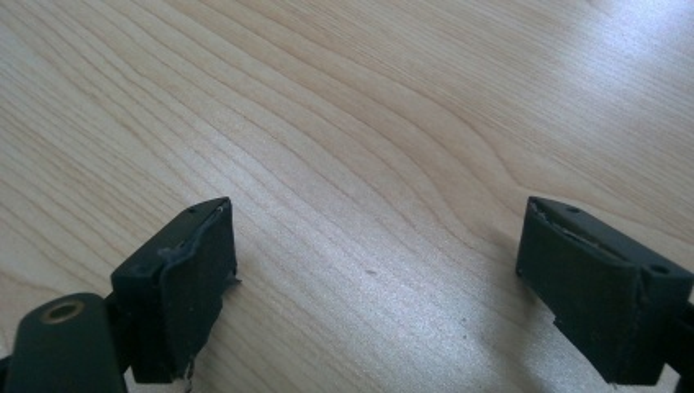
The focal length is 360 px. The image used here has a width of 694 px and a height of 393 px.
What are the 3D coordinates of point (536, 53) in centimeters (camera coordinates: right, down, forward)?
(7.8, -5.9, 14.5)

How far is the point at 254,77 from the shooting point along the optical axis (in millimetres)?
139

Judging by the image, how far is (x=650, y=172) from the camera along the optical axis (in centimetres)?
11.8

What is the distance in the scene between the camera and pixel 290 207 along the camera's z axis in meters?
0.11

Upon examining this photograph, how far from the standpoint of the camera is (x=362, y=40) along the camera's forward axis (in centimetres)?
14.9

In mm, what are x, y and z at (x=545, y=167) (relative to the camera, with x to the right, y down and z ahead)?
(67, -10, 119)

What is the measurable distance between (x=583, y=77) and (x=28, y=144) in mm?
206

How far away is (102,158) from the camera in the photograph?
0.12 meters

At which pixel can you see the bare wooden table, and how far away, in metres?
[369,123], 0.128 metres

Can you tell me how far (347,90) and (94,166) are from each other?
0.09 meters

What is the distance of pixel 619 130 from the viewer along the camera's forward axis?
12.7cm

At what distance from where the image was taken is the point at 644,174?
0.388 ft

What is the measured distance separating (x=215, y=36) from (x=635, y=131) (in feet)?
0.55

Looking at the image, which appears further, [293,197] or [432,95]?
[432,95]

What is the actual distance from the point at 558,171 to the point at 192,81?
0.14 metres

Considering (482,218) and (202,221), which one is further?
(482,218)

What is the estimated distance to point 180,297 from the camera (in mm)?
65
